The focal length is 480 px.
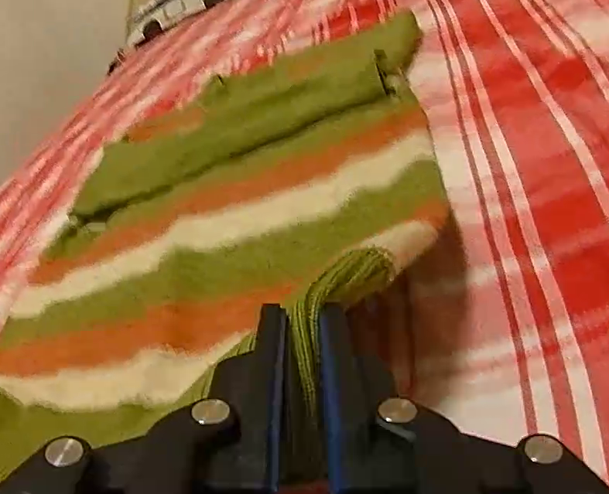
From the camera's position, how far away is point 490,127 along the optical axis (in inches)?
10.83

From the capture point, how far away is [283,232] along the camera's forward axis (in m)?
0.289

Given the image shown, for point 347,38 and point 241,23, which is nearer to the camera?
point 347,38

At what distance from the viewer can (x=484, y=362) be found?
177 mm

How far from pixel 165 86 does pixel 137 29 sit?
1.050 meters

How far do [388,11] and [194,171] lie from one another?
13.87 inches

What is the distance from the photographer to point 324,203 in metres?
0.291

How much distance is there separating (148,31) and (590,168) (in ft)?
5.768

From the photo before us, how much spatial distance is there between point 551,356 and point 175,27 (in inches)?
67.97

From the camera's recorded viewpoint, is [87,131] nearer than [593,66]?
No

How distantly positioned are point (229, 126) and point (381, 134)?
0.190 m

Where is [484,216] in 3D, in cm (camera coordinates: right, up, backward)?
(9.0, 1.4, -22.8)

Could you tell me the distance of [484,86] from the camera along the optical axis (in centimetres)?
32.2

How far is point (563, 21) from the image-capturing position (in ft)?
1.161

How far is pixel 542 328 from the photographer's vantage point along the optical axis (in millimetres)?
173

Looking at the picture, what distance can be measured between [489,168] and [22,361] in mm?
372

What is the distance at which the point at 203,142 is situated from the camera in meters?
0.455

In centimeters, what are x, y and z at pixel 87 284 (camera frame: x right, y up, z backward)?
(-18.1, -3.5, -37.5)

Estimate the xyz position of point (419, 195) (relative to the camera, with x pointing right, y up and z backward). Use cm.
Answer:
(6.1, 2.7, -25.1)

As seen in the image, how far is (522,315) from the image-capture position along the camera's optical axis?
7.15 inches

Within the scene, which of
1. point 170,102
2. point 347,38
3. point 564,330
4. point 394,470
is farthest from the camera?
point 170,102

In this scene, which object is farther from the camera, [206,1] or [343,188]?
[206,1]

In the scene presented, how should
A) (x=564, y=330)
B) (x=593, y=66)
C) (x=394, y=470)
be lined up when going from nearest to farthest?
1. (x=394, y=470)
2. (x=564, y=330)
3. (x=593, y=66)
